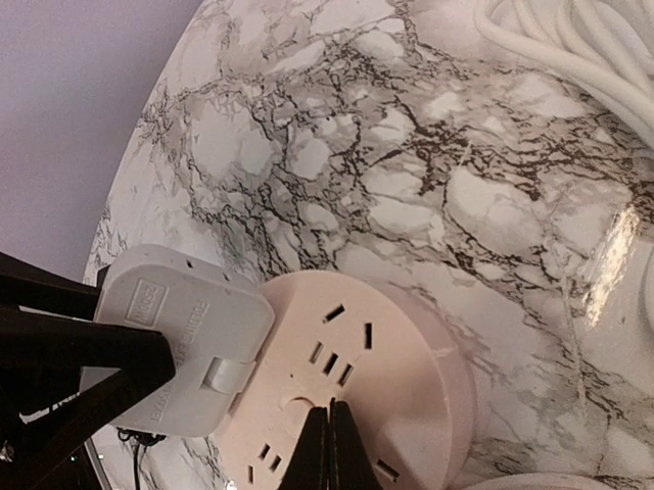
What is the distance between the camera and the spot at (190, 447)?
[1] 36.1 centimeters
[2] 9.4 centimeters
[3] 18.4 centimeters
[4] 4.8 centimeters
[3] 18.4 centimeters
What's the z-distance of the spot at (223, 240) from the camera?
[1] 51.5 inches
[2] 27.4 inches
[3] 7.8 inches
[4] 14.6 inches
[3] 7.8 inches
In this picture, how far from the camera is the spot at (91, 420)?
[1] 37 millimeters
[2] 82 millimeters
[2] 82 millimeters
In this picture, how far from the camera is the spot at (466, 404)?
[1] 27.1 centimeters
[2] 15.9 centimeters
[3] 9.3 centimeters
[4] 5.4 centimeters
[3] 9.3 centimeters
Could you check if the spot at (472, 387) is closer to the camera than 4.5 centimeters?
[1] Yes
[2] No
[2] No
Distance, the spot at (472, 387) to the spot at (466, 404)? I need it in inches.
0.4 inches
